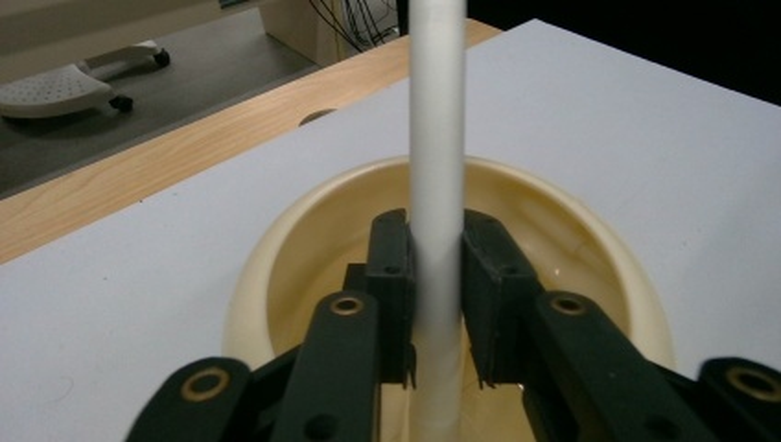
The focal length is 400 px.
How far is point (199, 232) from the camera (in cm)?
23.1
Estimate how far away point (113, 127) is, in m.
1.424
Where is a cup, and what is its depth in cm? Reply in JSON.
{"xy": [277, 256], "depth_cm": 9.5}
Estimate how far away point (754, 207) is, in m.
0.233
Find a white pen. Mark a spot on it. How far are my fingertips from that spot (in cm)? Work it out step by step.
Where the fingertips would meet: pixel (425, 247), depth ~ 11.4 cm
White pen: pixel (437, 139), depth ~ 8.5 cm
Ahead = object depth - fingertip depth = 8.5 - 11.4 = -2.9 cm
Right of the fingertips ~ 0.0 cm
Down from the fingertips ~ -2.5 cm
Total distance = sqrt(ahead**2 + right**2 + down**2) = sqrt((-2.9)**2 + 0.0**2 + (-2.5)**2) = 3.8 cm
